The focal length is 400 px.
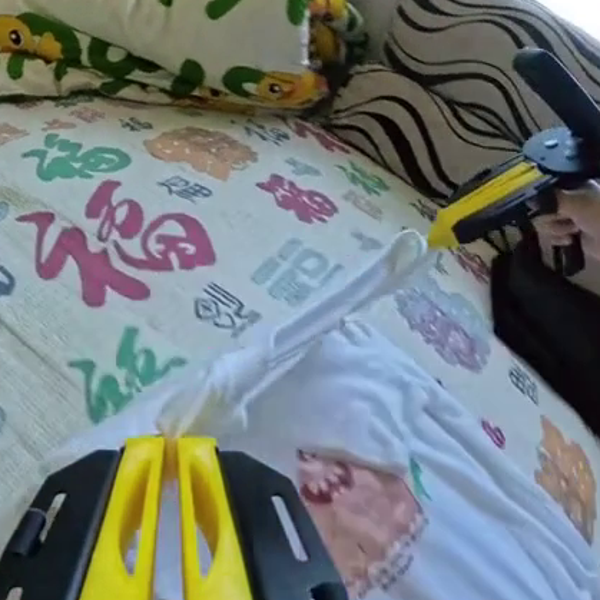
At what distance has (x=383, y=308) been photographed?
552 mm

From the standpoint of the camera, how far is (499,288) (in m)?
0.726

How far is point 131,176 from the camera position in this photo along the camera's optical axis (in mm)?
563

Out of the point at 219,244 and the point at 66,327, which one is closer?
the point at 66,327

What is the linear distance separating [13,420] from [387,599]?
0.370 metres

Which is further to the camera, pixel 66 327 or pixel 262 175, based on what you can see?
pixel 262 175

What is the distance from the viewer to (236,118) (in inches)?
34.38

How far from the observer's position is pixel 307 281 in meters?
0.526

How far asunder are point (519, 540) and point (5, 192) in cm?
77.8

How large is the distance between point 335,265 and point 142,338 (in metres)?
0.304

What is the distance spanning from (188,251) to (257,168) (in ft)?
0.975

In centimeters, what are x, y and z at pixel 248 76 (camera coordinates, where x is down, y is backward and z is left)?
(-44.5, -76.6, 6.9)

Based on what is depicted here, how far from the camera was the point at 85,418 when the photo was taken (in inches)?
11.38

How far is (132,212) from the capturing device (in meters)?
0.498

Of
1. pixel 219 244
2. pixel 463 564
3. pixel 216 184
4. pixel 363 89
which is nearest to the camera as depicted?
pixel 463 564

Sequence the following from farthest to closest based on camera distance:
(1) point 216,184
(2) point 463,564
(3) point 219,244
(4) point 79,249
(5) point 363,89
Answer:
(5) point 363,89 > (1) point 216,184 > (3) point 219,244 > (4) point 79,249 > (2) point 463,564

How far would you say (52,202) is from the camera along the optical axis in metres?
0.463

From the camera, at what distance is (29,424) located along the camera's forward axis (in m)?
0.265

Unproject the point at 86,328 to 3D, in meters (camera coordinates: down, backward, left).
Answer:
(0.019, -0.348, 0.200)

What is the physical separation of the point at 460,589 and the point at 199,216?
53.0 cm

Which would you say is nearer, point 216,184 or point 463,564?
point 463,564

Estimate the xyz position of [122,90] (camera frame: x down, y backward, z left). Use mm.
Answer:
(-468, -774, 329)

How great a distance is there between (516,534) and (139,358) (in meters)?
0.460
